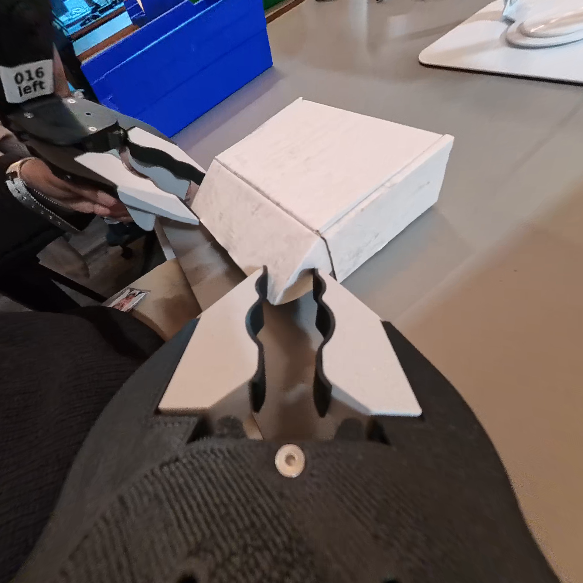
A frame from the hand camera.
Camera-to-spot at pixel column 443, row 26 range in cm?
The z-distance from the camera to the spot at pixel column 443, row 26 is 34.3cm.
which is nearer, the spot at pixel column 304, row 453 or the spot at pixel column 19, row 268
From the camera's viewpoint, the closer of the spot at pixel column 304, row 453 and the spot at pixel column 19, row 268 is the spot at pixel column 304, row 453.
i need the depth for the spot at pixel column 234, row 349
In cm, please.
The estimated depth of the spot at pixel column 234, row 349 from the camera is 8.0cm.
